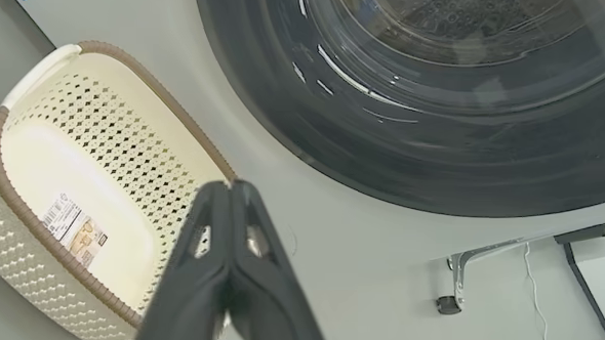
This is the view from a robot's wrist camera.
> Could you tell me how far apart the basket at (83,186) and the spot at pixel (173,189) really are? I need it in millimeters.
107 millimeters
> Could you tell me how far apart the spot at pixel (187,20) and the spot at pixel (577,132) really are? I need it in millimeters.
382 millimeters
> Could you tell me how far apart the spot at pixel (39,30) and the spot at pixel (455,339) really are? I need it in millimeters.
1268 millimeters
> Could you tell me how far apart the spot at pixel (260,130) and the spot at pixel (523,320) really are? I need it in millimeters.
1912 millimeters
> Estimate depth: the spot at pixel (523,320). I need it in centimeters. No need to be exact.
215 centimeters
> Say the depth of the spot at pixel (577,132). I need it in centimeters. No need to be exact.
48 centimeters
